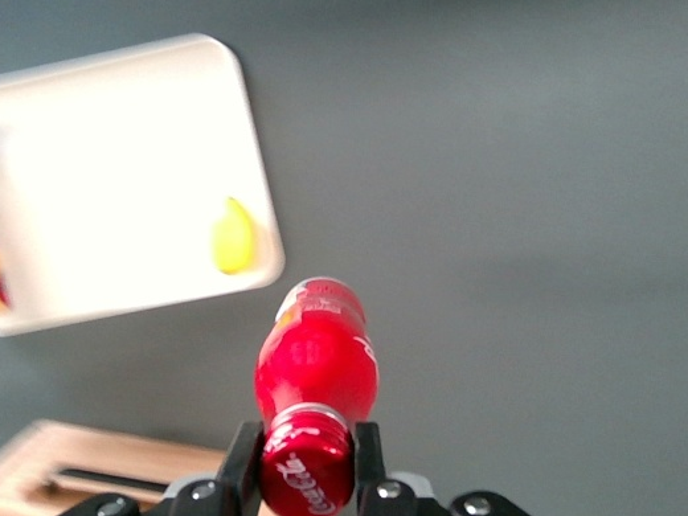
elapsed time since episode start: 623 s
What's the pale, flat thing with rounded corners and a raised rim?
It's a white tray.
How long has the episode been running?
623 s
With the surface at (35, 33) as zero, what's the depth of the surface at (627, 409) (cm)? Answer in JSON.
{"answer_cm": 10.6}
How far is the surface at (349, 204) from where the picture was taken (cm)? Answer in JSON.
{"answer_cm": 56.3}
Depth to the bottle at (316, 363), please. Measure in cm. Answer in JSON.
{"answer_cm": 17.4}
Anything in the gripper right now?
A red Coca-Cola bottle
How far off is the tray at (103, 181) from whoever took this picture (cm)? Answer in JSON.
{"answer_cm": 55.2}
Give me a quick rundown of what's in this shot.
A gripper has a red bottle over a grey surface, with a white tray holding a yellow item at upper left and a wooden item with a black handle or slot at lower left.
